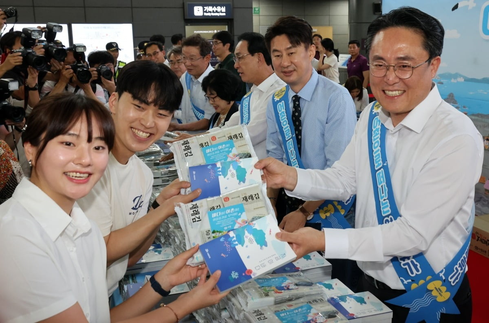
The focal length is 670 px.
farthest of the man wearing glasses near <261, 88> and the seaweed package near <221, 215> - The man wearing glasses.
